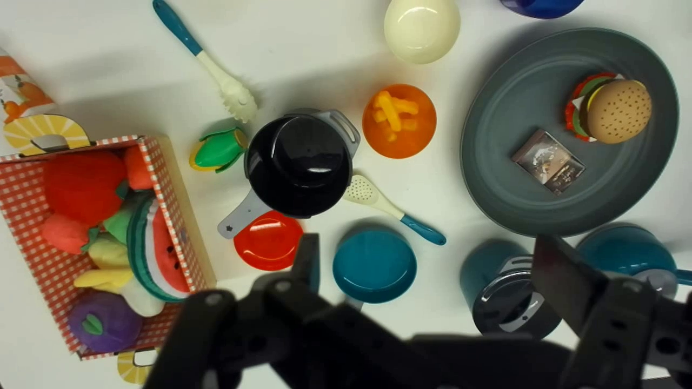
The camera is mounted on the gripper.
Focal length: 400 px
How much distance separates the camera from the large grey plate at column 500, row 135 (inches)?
19.4

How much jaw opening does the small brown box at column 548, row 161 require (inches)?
1.9

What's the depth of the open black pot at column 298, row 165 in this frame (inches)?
19.9

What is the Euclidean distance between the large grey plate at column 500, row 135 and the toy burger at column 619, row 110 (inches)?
4.8

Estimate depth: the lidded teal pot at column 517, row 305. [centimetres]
48.6

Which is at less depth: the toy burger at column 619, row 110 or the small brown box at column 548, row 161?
toy burger

